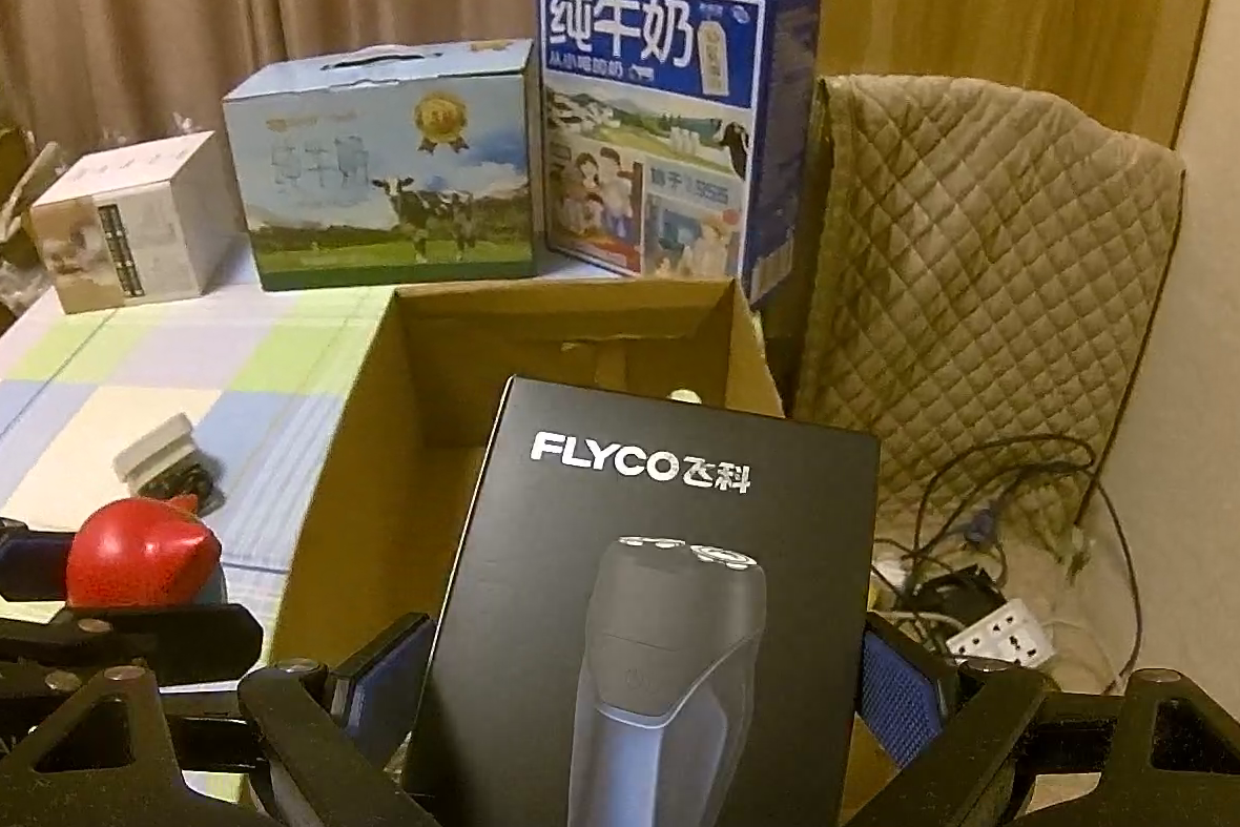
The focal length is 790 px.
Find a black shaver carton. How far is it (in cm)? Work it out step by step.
Location: (665, 604)
Opposite edges: (445, 603), (859, 661)
Size in the image = sqrt((859 - 445)**2 + (661 - 603)**2) = 418 px
True size ~ 7.0 cm
Depth = focal length * true size / size in the image = 790 * 7.0 / 418 = 13.2 cm
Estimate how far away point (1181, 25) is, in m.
0.58
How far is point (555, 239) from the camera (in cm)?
73.6
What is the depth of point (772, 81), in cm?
53.4
